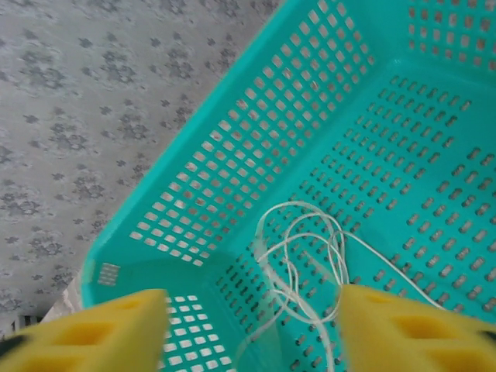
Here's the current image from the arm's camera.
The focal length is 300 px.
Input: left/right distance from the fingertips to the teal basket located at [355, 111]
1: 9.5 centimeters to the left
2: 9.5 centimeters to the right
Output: 2
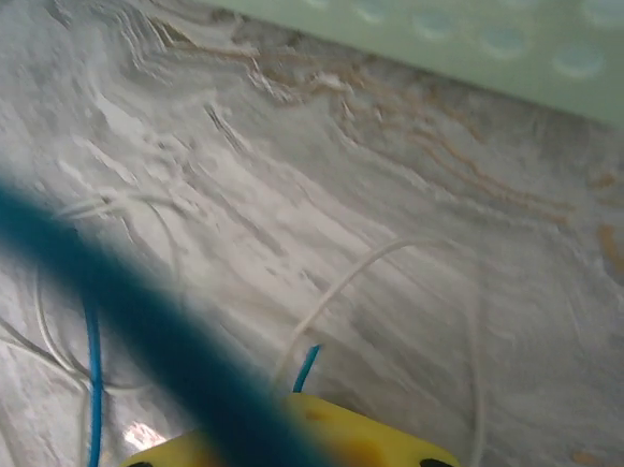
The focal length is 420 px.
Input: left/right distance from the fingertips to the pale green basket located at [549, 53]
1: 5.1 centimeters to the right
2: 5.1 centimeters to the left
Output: 1
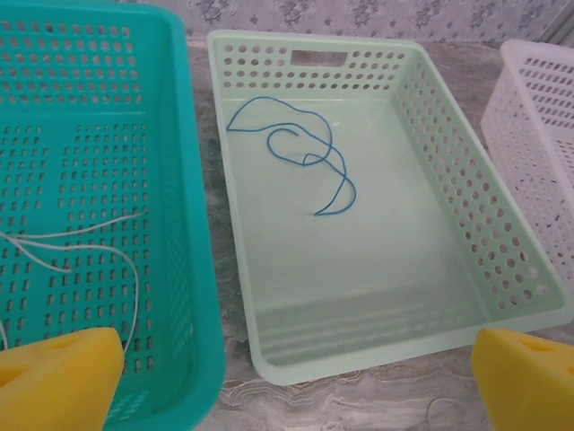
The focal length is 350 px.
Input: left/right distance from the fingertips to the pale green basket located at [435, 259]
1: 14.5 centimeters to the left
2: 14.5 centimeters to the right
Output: 2
